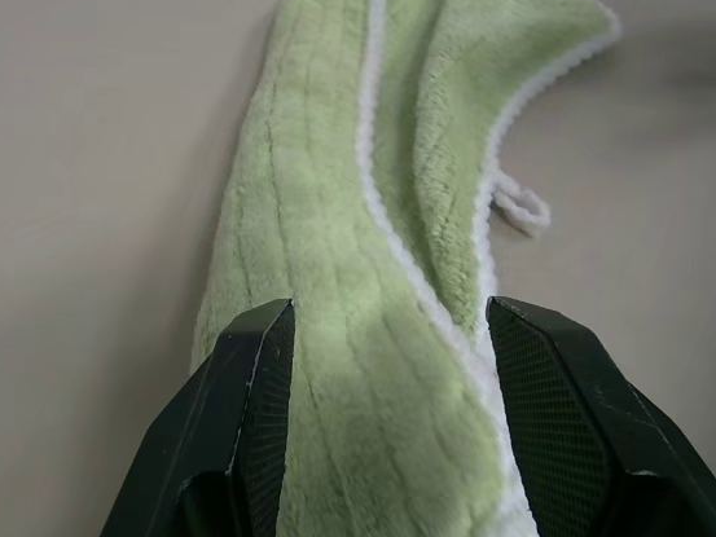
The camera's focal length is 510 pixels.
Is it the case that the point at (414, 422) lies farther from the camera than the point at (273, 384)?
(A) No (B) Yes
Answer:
(B)
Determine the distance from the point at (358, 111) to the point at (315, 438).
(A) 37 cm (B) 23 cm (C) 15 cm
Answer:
(C)
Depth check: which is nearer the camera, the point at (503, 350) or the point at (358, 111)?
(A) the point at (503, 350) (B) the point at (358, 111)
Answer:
(A)
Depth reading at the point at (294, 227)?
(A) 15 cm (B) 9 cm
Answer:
(A)
